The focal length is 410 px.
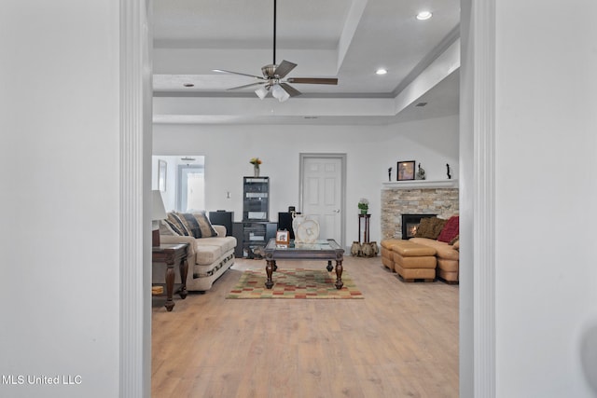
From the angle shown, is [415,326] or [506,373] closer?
[506,373]

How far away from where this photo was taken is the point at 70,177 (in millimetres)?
1441

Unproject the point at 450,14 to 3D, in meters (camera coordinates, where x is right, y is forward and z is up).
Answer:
(1.42, 3.84, 1.73)

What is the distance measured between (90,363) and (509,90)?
1.77 metres

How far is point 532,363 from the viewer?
4.77 feet

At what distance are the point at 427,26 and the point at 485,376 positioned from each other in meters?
3.63

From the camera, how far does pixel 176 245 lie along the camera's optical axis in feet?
14.3

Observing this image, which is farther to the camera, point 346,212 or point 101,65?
point 346,212

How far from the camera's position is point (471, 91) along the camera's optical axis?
152cm

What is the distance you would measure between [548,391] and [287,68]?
11.0ft

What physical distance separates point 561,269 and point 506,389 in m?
0.46

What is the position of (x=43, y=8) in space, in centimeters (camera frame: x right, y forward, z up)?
(-90, 145, 67)

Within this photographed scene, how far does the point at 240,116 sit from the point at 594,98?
20.8ft

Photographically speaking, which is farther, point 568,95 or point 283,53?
point 283,53

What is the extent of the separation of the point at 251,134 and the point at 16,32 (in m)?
6.87

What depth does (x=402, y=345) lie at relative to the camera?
310 cm

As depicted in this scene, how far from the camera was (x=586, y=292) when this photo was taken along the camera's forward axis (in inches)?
57.0

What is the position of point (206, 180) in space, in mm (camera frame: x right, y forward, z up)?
(-1866, 8336, 379)

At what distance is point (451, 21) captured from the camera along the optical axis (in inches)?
158

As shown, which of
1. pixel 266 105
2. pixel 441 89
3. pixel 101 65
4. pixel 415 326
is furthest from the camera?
pixel 266 105

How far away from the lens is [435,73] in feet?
17.0

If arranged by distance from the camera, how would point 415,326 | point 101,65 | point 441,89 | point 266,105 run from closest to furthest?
point 101,65 < point 415,326 < point 441,89 < point 266,105

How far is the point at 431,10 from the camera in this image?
3.77m
